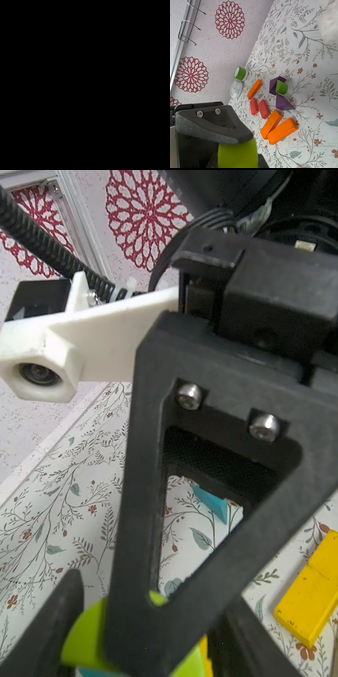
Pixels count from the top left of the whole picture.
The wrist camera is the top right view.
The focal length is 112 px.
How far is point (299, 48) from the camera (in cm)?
33.7
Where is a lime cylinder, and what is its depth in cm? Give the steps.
Location: (237, 165)
Edge pixels: (217, 162), (258, 160)
Apparent span = sqrt((258 - 217)**2 + (162 - 160)**2) = 41 px
Physical span ~ 3.0 cm
Depth = focal length * physical span / apparent span = 112 * 3.0 / 41 = 8.2 cm
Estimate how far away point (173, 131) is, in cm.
12.7
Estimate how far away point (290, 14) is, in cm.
42.2
